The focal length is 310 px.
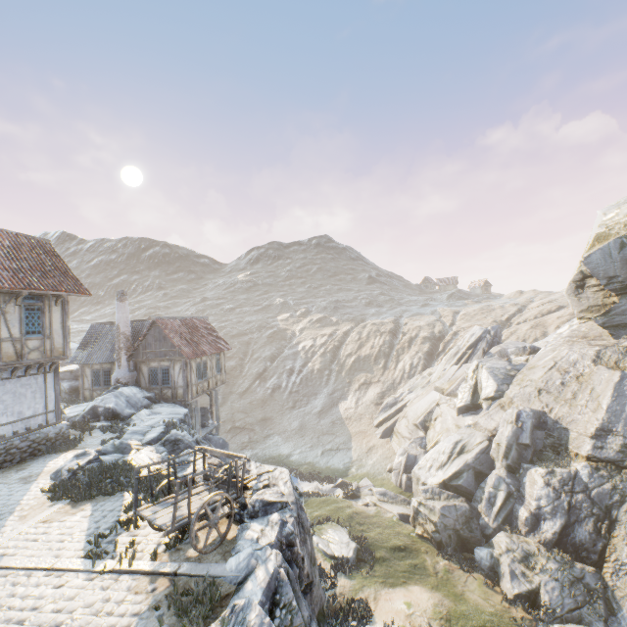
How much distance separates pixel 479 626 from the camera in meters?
12.1

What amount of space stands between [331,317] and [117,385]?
5395cm

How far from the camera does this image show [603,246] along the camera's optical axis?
19.6 metres

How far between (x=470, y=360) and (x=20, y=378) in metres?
34.6

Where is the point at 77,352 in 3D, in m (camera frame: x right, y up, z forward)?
(-18.19, -2.99, 24.20)

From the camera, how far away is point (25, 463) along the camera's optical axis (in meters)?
12.6

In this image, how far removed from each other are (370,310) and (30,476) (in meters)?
69.9

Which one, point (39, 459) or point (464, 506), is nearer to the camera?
point (39, 459)

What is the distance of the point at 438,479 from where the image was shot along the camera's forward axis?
2150 centimetres

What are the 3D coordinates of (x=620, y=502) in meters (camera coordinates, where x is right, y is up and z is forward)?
(14.44, -8.86, 14.73)

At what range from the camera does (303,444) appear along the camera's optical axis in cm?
3581

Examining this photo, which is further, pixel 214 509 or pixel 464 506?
pixel 464 506

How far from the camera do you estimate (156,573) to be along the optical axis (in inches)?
250

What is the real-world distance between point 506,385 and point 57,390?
95.8 ft

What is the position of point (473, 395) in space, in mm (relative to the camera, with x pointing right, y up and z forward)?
(13628, -6960, 26672)

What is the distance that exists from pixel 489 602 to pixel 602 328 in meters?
17.8

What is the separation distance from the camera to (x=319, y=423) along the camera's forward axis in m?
39.2

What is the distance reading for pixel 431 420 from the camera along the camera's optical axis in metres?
29.7

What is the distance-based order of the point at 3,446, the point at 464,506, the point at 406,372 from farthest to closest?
1. the point at 406,372
2. the point at 464,506
3. the point at 3,446

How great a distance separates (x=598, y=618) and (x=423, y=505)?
826 cm

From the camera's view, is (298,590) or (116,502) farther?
(116,502)

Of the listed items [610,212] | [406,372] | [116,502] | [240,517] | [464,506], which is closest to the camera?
[240,517]

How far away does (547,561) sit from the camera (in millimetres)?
14602
